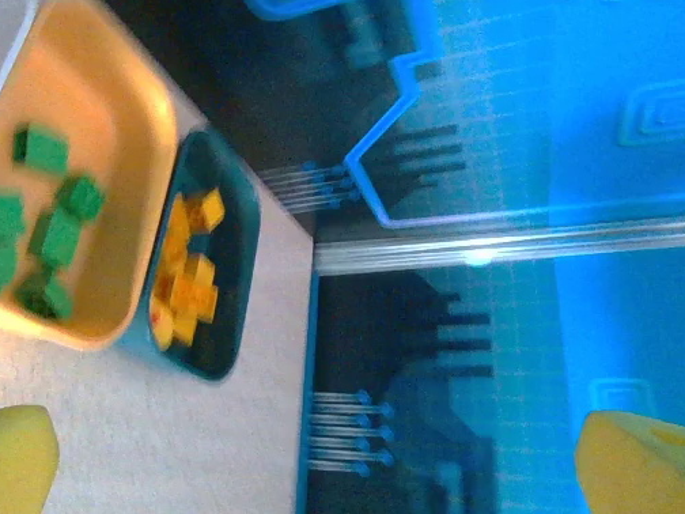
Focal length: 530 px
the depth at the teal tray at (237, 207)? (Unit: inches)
24.5
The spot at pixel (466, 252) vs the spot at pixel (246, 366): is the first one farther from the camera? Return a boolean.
true
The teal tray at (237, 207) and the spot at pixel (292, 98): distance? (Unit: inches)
5.7
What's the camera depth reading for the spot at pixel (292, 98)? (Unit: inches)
24.3
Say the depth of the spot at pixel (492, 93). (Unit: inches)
23.6
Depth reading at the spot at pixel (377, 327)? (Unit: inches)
37.3
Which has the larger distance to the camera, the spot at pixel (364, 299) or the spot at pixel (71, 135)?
spot at pixel (364, 299)
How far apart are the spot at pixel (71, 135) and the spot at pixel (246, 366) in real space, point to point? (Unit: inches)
15.2
